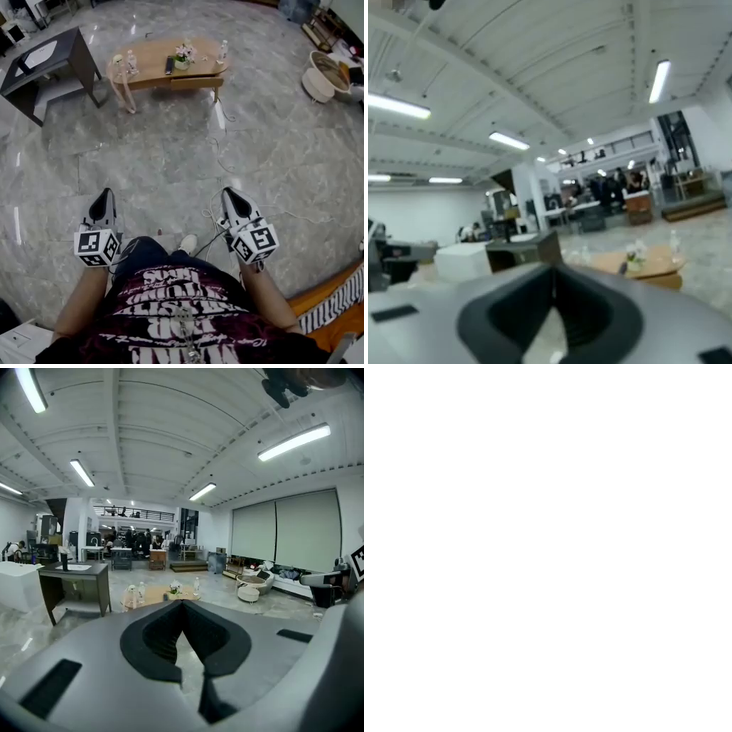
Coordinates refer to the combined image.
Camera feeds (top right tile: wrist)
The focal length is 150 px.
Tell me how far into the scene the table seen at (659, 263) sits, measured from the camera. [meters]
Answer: 0.89 meters
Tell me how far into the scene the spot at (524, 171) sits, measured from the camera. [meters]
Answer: 5.64 meters
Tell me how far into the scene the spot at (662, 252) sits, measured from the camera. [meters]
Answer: 1.03 meters
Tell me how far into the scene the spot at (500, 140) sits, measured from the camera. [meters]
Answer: 3.08 meters
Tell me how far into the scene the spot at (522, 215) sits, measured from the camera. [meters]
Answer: 5.36 meters
